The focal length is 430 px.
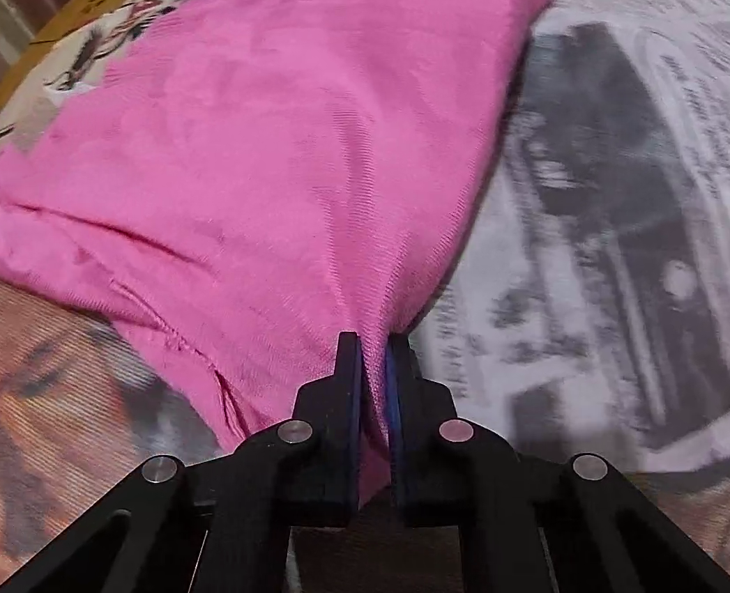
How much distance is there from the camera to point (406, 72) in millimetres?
153

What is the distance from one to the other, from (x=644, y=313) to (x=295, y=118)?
14.2 cm

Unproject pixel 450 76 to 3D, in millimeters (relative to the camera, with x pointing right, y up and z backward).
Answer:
(33, 85, -150)

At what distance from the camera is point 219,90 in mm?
171

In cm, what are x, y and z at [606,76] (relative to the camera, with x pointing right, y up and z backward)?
(10.0, 8.7, -14.0)

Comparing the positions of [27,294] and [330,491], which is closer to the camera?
[330,491]

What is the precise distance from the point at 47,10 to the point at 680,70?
6.175 ft

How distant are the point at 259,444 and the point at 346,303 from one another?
5.4cm

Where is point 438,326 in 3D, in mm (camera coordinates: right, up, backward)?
(23, -9, -131)

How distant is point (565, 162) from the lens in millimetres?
143

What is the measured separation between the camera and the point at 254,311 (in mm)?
122

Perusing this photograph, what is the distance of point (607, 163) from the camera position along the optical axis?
13.6 centimetres

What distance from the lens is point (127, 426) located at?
4.08 inches

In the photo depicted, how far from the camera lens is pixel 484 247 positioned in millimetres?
139

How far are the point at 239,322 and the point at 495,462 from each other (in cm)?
8.0

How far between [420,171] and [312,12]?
11.7 centimetres

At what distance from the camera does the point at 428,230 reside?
130mm

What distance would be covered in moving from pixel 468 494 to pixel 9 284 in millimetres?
168

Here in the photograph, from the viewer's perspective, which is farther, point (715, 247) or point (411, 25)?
point (411, 25)

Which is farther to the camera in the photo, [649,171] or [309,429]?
[649,171]

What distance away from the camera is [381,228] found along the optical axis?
129 millimetres

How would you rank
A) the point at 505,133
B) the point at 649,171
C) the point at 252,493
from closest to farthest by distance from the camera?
the point at 252,493 → the point at 649,171 → the point at 505,133

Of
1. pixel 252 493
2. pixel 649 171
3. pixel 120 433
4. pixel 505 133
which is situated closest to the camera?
pixel 252 493
